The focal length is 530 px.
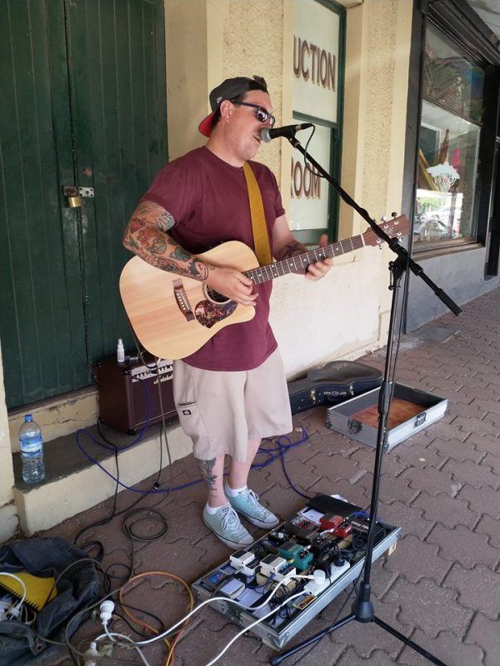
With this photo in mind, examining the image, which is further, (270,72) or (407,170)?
(407,170)

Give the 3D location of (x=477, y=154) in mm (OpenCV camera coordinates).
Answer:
(3579, -2817, 8328)

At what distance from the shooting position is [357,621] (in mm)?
1939

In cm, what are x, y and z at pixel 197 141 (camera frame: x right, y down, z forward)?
(-32, -116, 318)

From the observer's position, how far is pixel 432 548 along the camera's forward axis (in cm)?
240

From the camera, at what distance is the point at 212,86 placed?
309cm

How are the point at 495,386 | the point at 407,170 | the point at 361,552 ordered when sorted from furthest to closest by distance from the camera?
the point at 407,170 > the point at 495,386 > the point at 361,552

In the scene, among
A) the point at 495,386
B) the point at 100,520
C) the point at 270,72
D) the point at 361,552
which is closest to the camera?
the point at 361,552

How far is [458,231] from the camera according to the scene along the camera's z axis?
8.20 meters

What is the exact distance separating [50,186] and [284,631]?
235cm

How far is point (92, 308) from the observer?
3092 mm

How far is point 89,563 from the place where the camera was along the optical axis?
7.18 ft

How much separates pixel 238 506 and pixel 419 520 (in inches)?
35.2

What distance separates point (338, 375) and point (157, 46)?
8.48 ft

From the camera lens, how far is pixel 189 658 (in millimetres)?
1816

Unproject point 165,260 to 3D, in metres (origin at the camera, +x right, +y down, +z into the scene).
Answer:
(-0.31, -0.27, 1.96)

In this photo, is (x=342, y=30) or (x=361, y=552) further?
(x=342, y=30)

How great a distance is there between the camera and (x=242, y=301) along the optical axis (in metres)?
2.04

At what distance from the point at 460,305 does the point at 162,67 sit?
592cm

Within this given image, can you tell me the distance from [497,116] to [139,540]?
330 inches

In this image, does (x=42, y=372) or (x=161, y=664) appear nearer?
(x=161, y=664)

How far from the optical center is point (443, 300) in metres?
1.67

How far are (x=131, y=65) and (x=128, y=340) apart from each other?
162 centimetres
